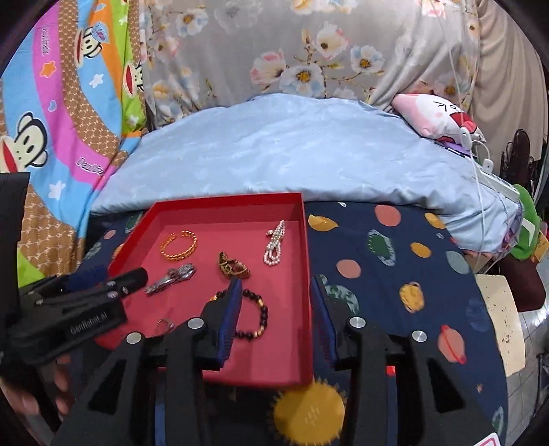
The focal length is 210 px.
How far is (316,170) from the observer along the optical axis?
0.383 metres

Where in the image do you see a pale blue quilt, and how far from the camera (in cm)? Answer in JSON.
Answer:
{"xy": [291, 148], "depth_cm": 47.9}

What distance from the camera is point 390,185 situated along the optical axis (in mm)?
331

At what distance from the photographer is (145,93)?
0.726 meters

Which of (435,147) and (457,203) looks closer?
(457,203)

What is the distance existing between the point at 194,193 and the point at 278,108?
0.697m

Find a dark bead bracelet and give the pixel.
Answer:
(255, 317)

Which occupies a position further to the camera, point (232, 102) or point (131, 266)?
point (232, 102)

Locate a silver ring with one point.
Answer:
[164, 324]

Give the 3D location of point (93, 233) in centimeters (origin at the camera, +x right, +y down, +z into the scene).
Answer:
(-43.6, 0.7, 37.1)

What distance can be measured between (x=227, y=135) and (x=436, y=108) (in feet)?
2.734

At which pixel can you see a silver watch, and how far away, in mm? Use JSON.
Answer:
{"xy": [170, 277], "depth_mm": 244}

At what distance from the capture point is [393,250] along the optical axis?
0.856 feet

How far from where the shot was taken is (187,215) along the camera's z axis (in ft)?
1.063

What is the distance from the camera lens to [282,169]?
392 millimetres

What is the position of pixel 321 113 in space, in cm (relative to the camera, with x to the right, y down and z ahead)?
(19.2, -49.3, 77.7)

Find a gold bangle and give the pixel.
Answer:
(179,245)

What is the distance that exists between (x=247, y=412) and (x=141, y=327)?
15.5 cm

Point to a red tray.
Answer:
(304, 275)

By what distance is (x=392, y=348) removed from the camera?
6.5 cm

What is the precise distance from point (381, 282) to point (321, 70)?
3.260ft

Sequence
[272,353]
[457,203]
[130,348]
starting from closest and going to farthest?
[130,348]
[272,353]
[457,203]

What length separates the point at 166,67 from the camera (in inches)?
29.07
